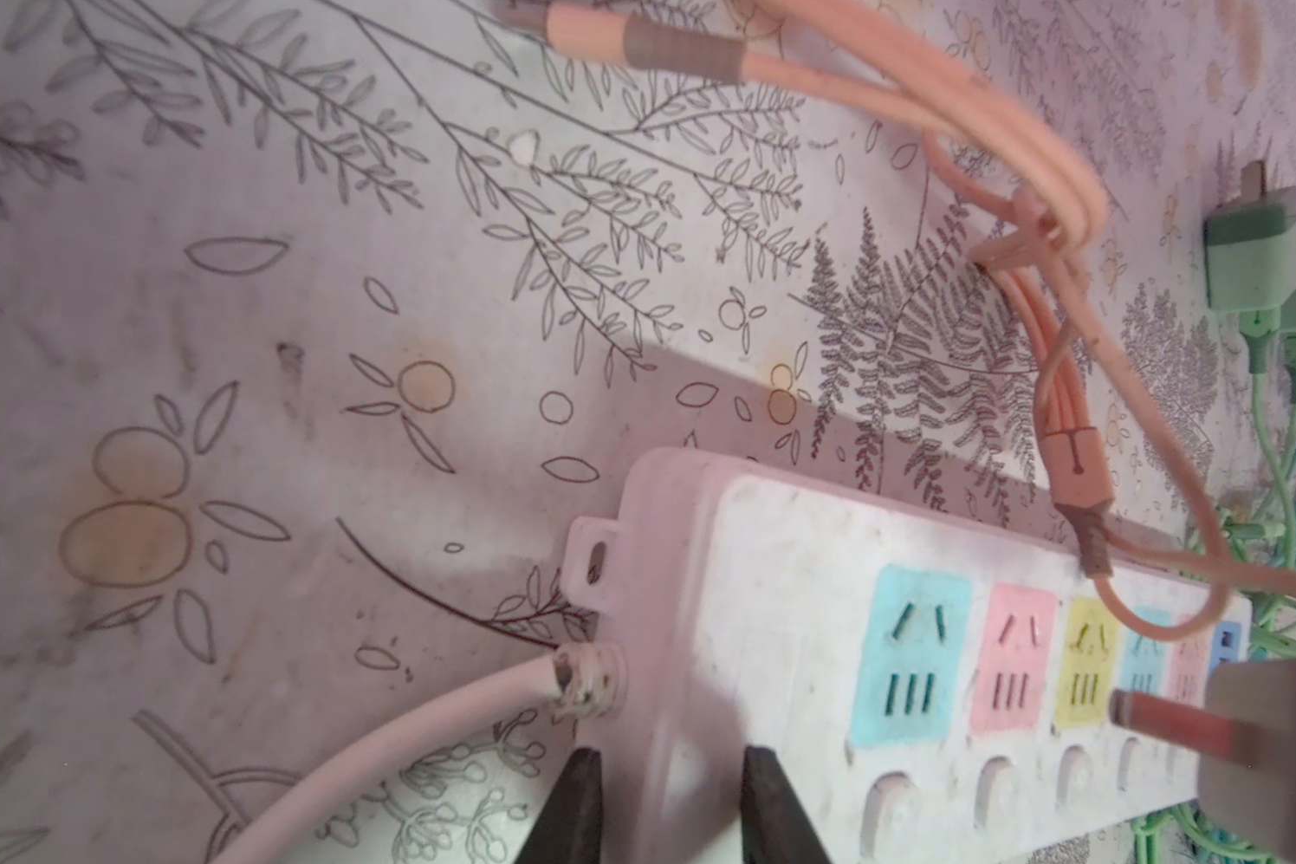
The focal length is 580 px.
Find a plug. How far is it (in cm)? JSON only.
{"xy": [1250, 231], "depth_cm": 26.6}
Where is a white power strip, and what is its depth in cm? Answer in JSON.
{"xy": [846, 628], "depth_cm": 10.8}
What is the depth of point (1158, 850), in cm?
29.7
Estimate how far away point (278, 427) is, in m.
0.09
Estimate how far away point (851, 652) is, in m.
0.11
